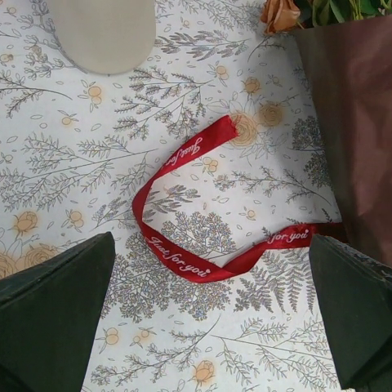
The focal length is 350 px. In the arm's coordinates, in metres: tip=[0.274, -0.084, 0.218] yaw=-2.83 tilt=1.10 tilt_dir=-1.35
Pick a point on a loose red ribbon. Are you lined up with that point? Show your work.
Loose red ribbon: pixel (187, 261)
Going straight down, the gripper lands at: (177, 262)
Gap right in the image ≈ 0.009 m
Gap up in the image ≈ 0.000 m
Image right, in the arm's axes = (cos(yaw), sin(yaw)) = (cos(-2.83), sin(-2.83)) = (-0.952, -0.307)
Image up, in the arm's axes = (-sin(yaw), cos(yaw)) = (0.307, -0.952)
Move = gap right * image right + gap up * image up = 0.009 * (-0.952, -0.307) + 0.000 * (0.307, -0.952) = (-0.009, -0.003) m
New position = tip + move = (0.274, -0.084) + (-0.009, -0.003) = (0.265, -0.087) m
Length of the move = sqrt((-0.009)^2 + (-0.003)^2) = 0.009 m
Lined up (within 0.02 m)? 0.009 < 0.02, so yes
